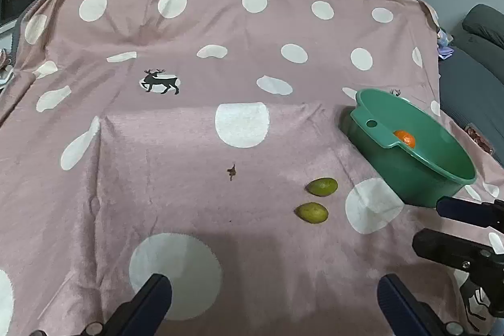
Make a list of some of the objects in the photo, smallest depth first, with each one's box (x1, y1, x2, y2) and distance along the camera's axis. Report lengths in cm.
- green plastic basin: [341, 89, 476, 208], 21.6 cm
- green olive fruit: [295, 202, 328, 224], 22.0 cm
- green olive fruit: [306, 177, 338, 197], 24.7 cm
- orange fruit: [394, 130, 415, 148], 35.0 cm

